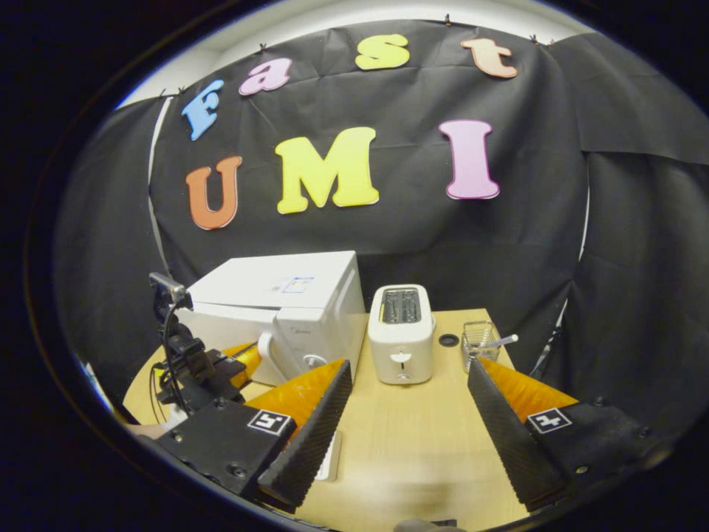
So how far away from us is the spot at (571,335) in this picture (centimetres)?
It's roughly 62.1 cm from the lens.

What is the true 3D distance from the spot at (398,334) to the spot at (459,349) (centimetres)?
Somewhere around 23.1 cm.

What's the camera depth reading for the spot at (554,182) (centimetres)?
53.6 cm or so.

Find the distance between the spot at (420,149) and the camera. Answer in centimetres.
64.3 cm from the camera.

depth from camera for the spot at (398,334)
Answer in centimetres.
39.9 cm.

